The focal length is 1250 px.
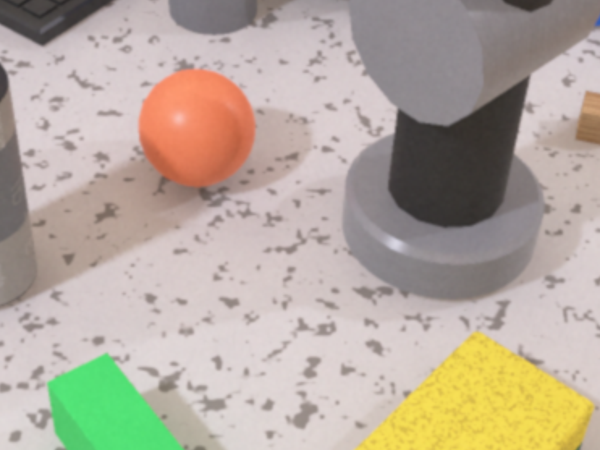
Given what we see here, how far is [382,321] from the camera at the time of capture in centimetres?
66.5

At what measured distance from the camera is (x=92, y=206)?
2.354 ft

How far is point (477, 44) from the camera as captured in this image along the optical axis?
1.812 feet

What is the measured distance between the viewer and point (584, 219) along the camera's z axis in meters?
0.728

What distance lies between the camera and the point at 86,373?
1.906 ft

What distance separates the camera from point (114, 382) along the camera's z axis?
0.578m

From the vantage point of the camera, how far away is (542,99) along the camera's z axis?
2.644 feet

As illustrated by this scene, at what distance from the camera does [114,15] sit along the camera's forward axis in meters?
0.849

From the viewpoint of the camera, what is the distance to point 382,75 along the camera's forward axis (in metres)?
0.611

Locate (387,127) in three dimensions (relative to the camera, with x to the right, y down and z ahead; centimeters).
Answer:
(5.4, -6.1, 77.9)
